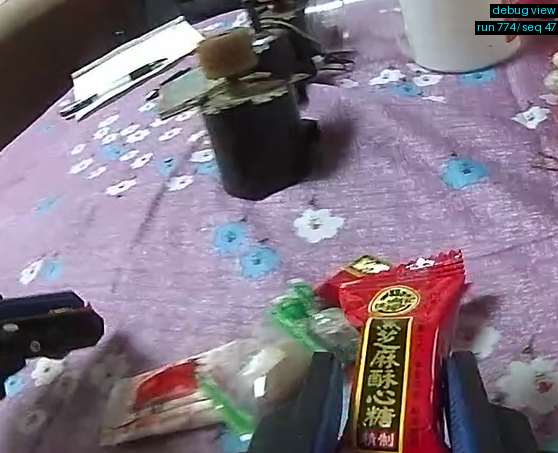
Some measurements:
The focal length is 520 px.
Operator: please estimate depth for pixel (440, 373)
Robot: 10.9 cm
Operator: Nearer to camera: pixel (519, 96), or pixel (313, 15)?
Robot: pixel (519, 96)
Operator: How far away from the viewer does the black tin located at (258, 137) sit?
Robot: 28.6 cm
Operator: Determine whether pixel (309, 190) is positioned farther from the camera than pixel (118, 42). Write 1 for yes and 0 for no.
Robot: 0
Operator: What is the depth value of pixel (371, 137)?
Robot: 29.0 cm
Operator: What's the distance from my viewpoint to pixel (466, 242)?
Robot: 21.4 cm
